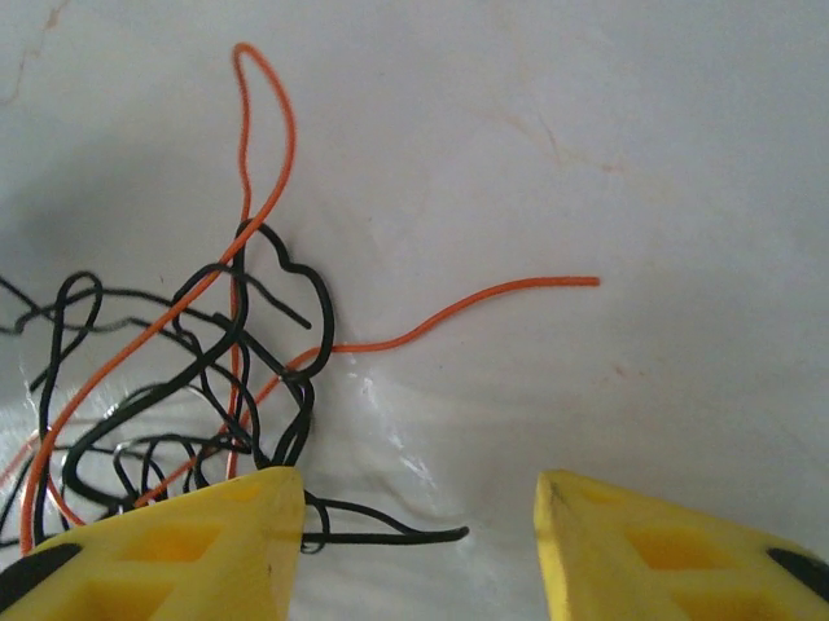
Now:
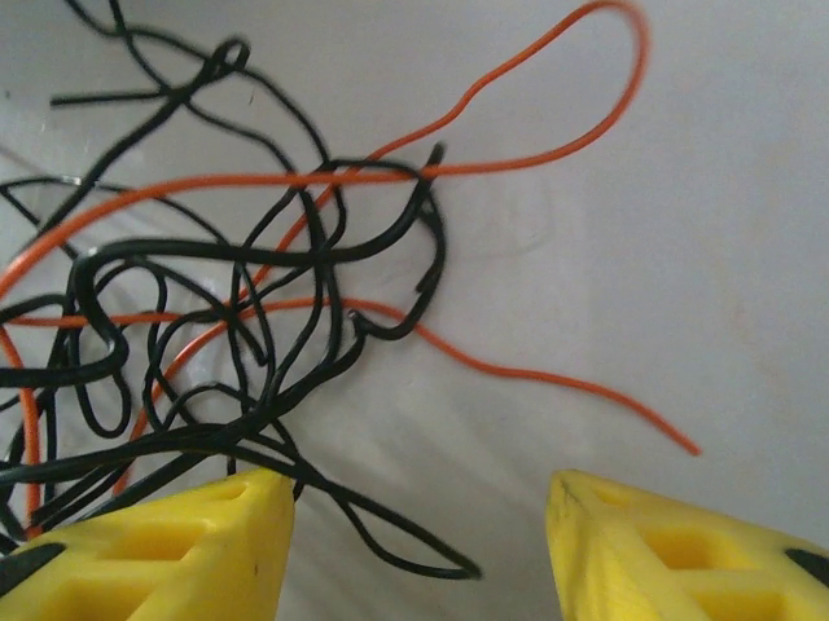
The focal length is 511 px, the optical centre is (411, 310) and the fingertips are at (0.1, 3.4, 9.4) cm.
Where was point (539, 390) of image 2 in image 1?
[449, 325]
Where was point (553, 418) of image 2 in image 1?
[474, 339]
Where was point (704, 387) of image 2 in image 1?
[565, 224]
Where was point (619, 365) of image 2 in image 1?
[492, 260]
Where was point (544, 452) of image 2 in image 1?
[486, 371]
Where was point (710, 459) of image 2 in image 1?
[610, 280]
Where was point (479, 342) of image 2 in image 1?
[388, 325]
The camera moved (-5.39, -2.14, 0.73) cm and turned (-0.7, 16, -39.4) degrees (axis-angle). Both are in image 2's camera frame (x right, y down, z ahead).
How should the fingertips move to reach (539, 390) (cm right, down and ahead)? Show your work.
Same point in image 1: (449, 325)
Lens distortion: small
Corrected for the turn = (449, 325) rotated by (0.7, -16, 39.4) degrees = (299, 292)
Disparity in x = 299 − 539 = -240 px
Pixels from centre = 299 − 411 = -112 px
Depth = (focal length × move right − pixels from centre × move ahead) ÷ disparity = (511 × (-5.39) − (-112) × 0.73) ÷ (-240) = (-2754.29 − (-81.76)) ÷ (-240) = -2672.53 ÷ (-240) = 11.1 cm
Right of the camera = (x − centre x) × depth ÷ focal length = (539 − 411) × 11.1 ÷ 511 = 2.8 cm
Down from the camera = (y − centre y) × depth ÷ focal length = (390 − 310) × 11.1 ÷ 511 = 1.7 cm
From the fingertips = (right, down, depth) − fingertips = (2.8, 1.7, 11.1) − (0.1, 3.4, 9.4) = (2.7, -1.7, 1.7) cm
Would closing now pinch that exact spot? no
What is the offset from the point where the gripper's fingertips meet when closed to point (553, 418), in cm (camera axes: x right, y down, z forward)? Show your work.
Same point in image 1: (474, 339)
Lens distortion: small
Corrected for the turn = (474, 339) rotated by (0.7, -16, 39.4) degrees = (310, 319)
Disparity in x = 310 − 553 = -243 px
Pixels from centre = 310 − 411 = -101 px
Depth = (focal length × move right − pixels from centre × move ahead) ÷ disparity = (511 × (-5.39) − (-101) × 0.73) ÷ (-243) = (-2754.29 − (-73.73)) ÷ (-243) = -2680.56 ÷ (-243) = 11.0 cm
Right of the camera = (x − centre x) × depth ÷ focal length = (553 − 411) × 11.0 ÷ 511 = 3.1 cm
Down from the camera = (y − centre y) × depth ÷ focal length = (418 − 310) × 11.0 ÷ 511 = 2.3 cm
From the fingertips = (right, down, depth) − fingertips = (3.1, 2.3, 11.0) − (0.1, 3.4, 9.4) = (3.0, -1.1, 1.6) cm
Would closing now pinch that exact spot? no
